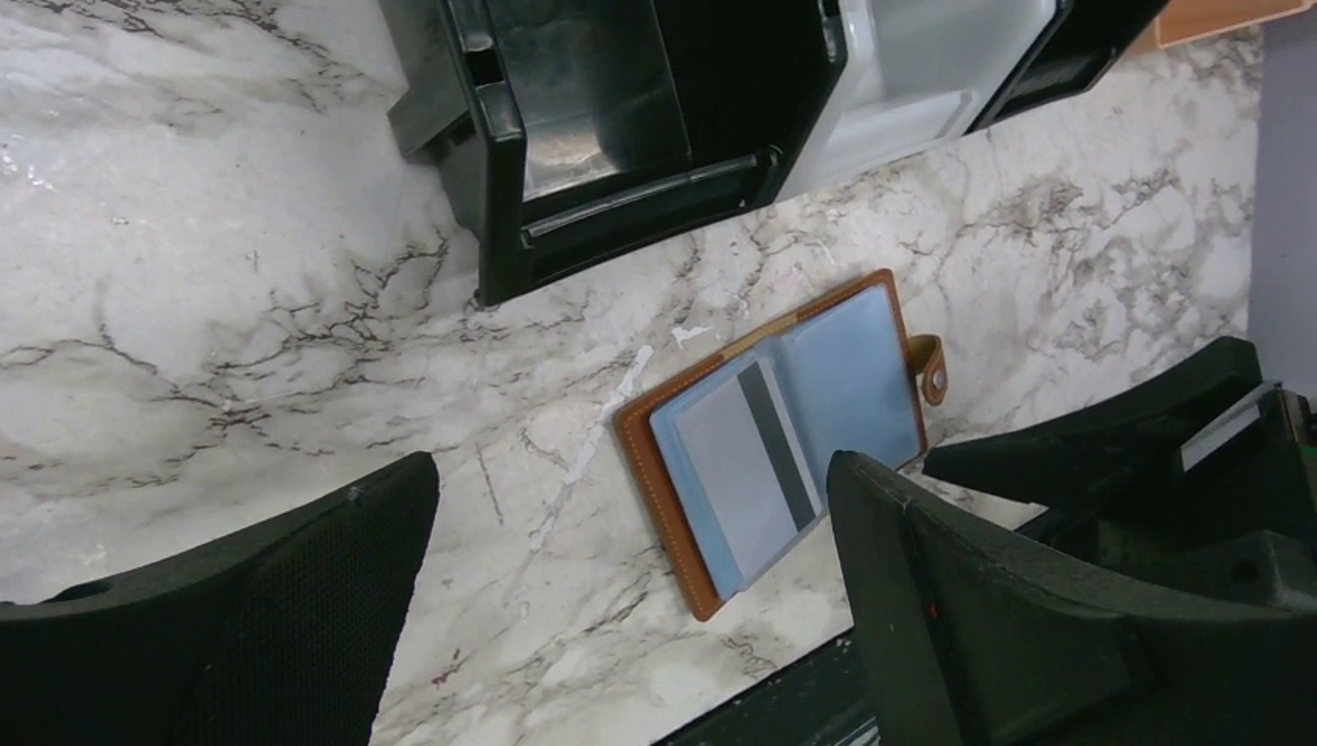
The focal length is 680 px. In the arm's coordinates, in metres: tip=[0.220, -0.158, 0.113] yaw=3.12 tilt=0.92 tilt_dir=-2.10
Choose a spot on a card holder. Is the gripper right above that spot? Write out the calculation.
Card holder: at (926, 364)
Where the gripper would land: (480, 407)
Error right in the picture: about 0.213 m
Error up in the picture: about 0.008 m
Picture right, in the arm's axes = (cos(yaw), sin(yaw)) = (cos(3.12), sin(3.12)) = (-1.000, 0.022)
Picture up, in the arm's axes = (-sin(yaw), cos(yaw)) = (-0.022, -1.000)
Move = error right * picture right + error up * picture up = 0.213 * (-1.000, 0.022) + 0.008 * (-0.022, -1.000) = (-0.213, -0.003) m
New position = tip + move = (0.220, -0.158) + (-0.213, -0.003) = (0.007, -0.161) m
Distance to move = sqrt((-0.213)^2 + (-0.003)^2) = 0.213 m
Lined up (within 0.02 m)? 0.213 >= 0.02, so no
